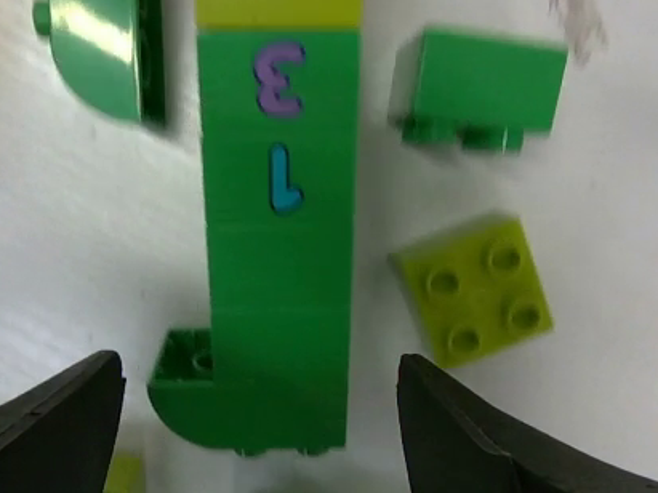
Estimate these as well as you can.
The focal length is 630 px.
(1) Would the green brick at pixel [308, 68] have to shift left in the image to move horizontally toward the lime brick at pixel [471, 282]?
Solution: no
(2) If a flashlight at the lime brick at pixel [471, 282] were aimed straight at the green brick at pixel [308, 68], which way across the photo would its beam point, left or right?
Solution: left
